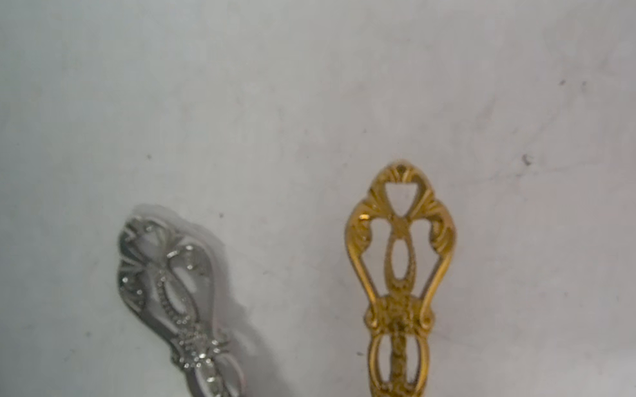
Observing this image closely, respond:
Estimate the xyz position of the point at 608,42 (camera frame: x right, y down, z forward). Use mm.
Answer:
(61, -31, 86)

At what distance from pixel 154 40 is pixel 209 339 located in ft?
0.185

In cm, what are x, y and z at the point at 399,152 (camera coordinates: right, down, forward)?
(1.8, -0.9, 9.1)

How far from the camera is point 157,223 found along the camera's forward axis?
95 millimetres

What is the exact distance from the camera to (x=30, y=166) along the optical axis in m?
0.096

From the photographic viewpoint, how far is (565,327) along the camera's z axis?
3.62 inches

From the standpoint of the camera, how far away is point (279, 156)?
0.093m

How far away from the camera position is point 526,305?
92mm

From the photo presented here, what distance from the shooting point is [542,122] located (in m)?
0.088

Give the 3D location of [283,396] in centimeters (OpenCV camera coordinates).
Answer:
(-0.8, 4.3, 9.8)

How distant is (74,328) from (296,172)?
56 mm

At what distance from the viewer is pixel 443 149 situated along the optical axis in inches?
3.56

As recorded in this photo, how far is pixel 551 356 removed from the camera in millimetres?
93

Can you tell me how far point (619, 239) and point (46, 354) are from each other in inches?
5.05

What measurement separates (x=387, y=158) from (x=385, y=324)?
0.107 feet

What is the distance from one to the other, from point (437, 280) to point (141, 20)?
74 millimetres

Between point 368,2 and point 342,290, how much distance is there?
55 mm

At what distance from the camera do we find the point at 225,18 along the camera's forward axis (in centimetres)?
9.1
